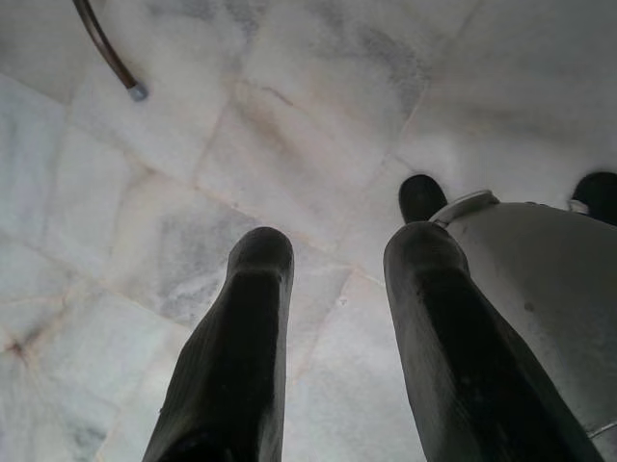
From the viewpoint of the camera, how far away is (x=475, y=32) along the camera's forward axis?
0.518 metres

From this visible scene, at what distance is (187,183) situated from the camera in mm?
620

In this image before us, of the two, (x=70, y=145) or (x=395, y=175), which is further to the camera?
(x=70, y=145)

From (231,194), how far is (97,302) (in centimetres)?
31.7

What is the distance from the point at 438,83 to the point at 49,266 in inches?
27.81

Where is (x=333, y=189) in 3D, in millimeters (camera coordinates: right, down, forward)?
(32, -61, 583)

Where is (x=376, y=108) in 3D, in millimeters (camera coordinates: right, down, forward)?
(92, -173, 555)

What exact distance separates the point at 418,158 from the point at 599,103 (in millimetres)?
235

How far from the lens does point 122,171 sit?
2.087 ft

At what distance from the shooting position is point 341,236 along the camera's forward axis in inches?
23.31

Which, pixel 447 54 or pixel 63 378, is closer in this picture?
pixel 447 54

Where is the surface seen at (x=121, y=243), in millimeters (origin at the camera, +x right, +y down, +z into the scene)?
(-317, 23, 658)

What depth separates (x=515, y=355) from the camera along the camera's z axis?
0.198 feet

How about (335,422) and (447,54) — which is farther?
(335,422)

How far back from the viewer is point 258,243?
0.301ft

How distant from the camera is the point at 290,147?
0.584m

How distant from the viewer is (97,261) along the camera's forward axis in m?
0.672

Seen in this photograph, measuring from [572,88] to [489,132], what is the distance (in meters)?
0.113

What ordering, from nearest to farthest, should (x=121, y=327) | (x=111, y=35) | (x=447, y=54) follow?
(x=447, y=54), (x=111, y=35), (x=121, y=327)

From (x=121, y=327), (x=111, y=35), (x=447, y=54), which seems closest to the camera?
(x=447, y=54)

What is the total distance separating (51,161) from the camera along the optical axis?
65.7 centimetres

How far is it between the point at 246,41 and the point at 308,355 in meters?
0.488

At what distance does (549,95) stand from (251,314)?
1.922ft
